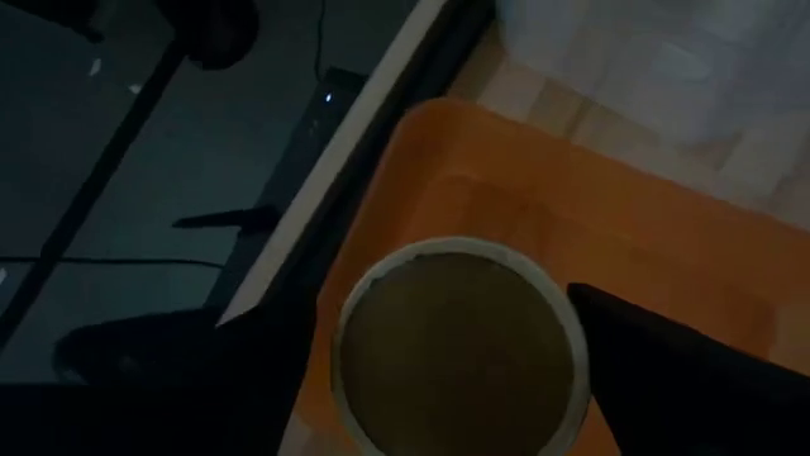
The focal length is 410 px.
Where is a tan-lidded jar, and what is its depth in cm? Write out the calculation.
Location: (452, 348)
Endpoints: (334, 346), (586, 346)
Span in pixels = 586 - 334 = 252 px
Actual span ≈ 5.7 cm
Depth = focal length × actual span / span in pixels = 410 × 5.7 / 252 = 9.3 cm
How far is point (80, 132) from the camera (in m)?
1.234
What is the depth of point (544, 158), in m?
0.202
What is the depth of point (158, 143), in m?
1.190
